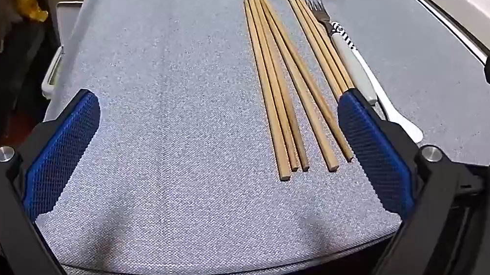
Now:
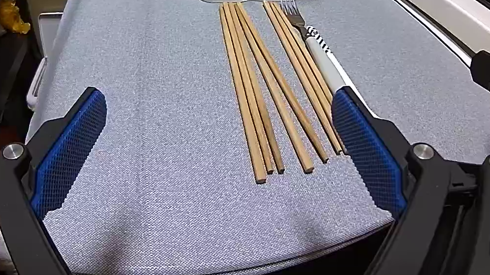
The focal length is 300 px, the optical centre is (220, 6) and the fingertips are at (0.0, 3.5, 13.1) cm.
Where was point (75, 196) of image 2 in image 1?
[91, 189]
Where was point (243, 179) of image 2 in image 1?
[267, 176]
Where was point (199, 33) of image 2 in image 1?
[223, 26]
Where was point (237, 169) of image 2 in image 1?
[261, 166]
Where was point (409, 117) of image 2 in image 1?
[429, 115]
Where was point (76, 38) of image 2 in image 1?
[96, 27]
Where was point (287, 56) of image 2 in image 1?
[313, 51]
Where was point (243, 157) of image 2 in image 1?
[268, 153]
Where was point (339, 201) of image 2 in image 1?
[362, 201]
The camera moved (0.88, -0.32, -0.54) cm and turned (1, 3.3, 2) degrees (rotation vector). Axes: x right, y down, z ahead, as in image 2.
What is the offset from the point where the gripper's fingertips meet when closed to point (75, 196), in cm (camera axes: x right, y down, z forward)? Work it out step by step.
In image 1: (91, 189)
Lens distortion: too large to triangulate
Estimated depth ≈ 14.3 cm
Right of the camera ≈ -9.0 cm
Down from the camera ≈ 11.9 cm
From the fingertips = (right, down, depth) − fingertips = (-9.0, 11.9, 14.3) − (0.0, 3.5, 13.1) = (-9.0, 8.4, 1.2) cm
Between the fingers? no
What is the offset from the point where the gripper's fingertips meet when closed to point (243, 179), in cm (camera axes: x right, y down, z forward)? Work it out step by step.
In image 1: (267, 176)
Lens distortion: too large to triangulate
Estimated depth ≈ 17.3 cm
Right of the camera ≈ 1.6 cm
Down from the camera ≈ 11.4 cm
From the fingertips = (right, down, depth) − fingertips = (1.6, 11.4, 17.3) − (0.0, 3.5, 13.1) = (1.6, 7.9, 4.2) cm
Between the fingers? no
